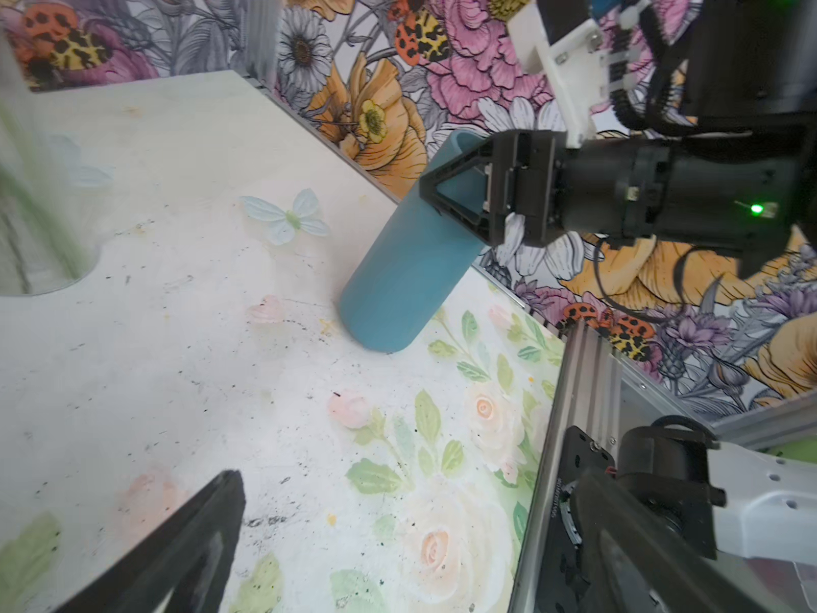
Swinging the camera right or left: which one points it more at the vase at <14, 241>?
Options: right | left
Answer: left
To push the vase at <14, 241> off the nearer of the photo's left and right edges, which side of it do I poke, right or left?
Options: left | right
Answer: right
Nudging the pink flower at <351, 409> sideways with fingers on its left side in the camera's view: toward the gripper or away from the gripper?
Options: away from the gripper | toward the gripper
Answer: toward the gripper
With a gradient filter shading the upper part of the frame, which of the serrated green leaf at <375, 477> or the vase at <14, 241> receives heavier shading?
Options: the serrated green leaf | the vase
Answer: the vase
